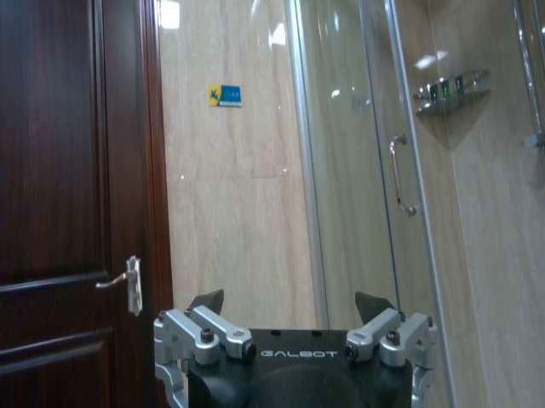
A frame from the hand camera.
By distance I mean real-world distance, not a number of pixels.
The segment joining point (487, 101) and point (238, 360) has a length of 1534 mm.
The segment joining point (48, 272) and point (33, 93) has a length of 440 mm.
The segment joining point (18, 338) and point (291, 274) has a length of 847 mm.
